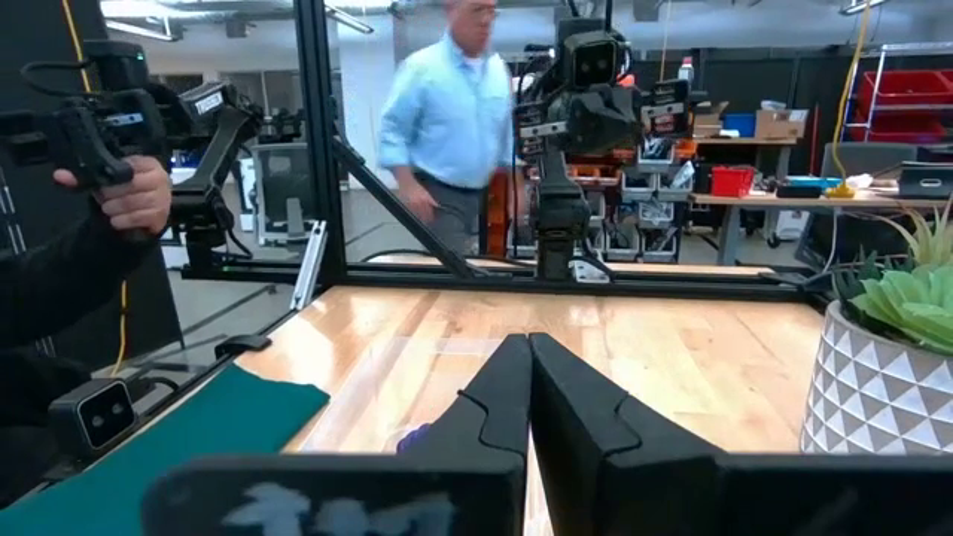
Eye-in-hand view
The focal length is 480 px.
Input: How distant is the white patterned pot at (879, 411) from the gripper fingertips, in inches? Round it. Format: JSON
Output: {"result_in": 12}
